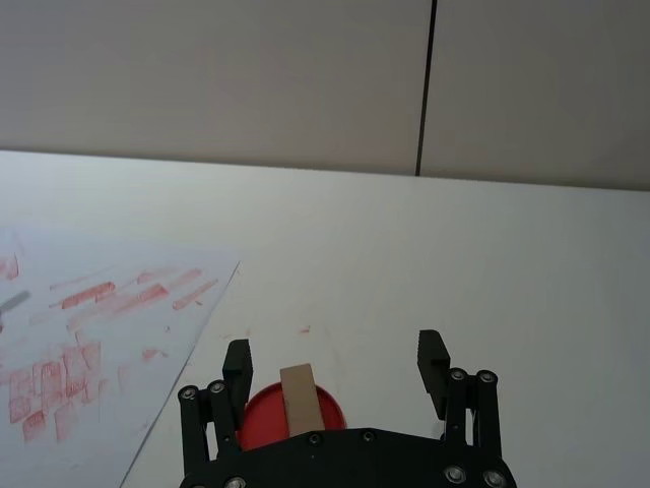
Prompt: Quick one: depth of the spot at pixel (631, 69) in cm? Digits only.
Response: 36.2

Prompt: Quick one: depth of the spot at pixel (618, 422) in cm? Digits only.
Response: 26.1

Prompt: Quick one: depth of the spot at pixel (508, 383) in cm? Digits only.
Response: 27.9

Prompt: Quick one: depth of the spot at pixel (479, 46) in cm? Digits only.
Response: 37.6

